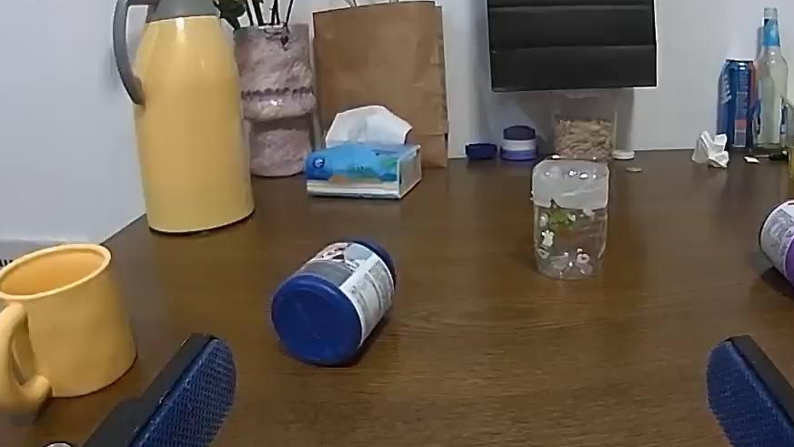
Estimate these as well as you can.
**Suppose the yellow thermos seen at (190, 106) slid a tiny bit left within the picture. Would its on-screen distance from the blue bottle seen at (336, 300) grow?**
yes

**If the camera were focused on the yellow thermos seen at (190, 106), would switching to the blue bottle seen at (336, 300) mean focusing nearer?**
yes

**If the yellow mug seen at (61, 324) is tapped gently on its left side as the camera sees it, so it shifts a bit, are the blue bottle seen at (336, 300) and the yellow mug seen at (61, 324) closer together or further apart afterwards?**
closer together

